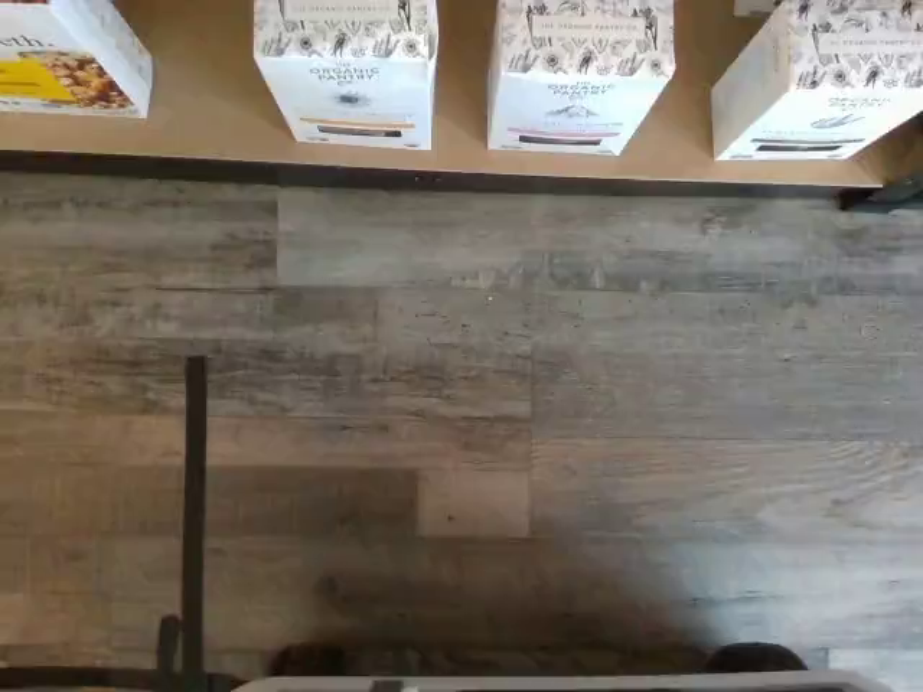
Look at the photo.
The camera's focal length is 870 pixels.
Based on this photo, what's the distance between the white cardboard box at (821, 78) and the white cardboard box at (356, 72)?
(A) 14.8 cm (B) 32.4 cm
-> B
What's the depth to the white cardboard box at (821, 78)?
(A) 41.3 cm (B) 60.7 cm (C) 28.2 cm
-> B
